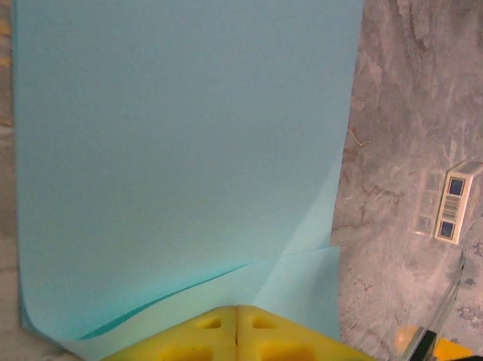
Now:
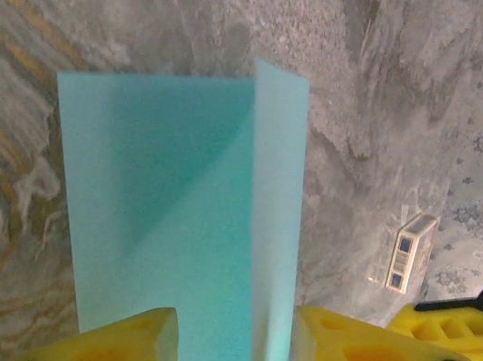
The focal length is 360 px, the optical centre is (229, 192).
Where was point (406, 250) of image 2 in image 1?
[458, 192]
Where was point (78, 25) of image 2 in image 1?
out of view
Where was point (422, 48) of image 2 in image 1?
out of view
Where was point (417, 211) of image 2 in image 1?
[463, 156]
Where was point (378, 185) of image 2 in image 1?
[433, 96]
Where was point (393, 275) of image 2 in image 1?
[443, 224]
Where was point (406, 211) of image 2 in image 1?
[454, 149]
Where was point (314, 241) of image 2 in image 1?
[375, 133]
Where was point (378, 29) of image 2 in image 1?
out of view
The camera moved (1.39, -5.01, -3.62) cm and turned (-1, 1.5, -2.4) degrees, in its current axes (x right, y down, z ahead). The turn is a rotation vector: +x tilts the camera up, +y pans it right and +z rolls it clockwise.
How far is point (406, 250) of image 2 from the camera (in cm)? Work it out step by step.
In image 1: (458, 192)
Lens distortion: small
With the camera's turn undone = (458, 192) rotated by (1, -1.5, 2.4) degrees = (445, 195)
Parallax in y = 195 - 250 = -55 px
Pixels from centre = 195 - 192 = 3 px
Depth = (focal length · move down - pixels from centre · move ahead) / parallax = (360 · (-5.01) - 3 · (-3.62)) / (-55) = (-1803.6 - (-10.86)) / (-55) = -1792.74 / (-55) = 32.6 cm
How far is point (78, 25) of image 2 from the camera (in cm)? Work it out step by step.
In image 1: out of view, so can't triangulate
Depth by eye ≈ 7.0 cm
